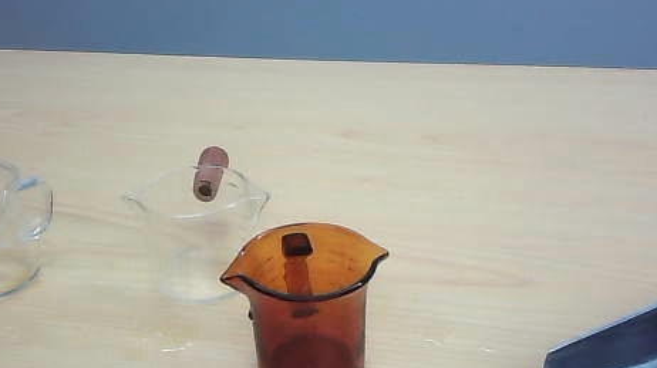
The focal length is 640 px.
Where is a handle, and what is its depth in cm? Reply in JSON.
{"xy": [34, 191], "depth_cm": 38.2}
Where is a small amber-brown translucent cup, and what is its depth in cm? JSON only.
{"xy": [303, 273], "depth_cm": 29.5}
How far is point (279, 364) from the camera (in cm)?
27.6
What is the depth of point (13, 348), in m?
0.325
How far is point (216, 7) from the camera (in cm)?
69.0
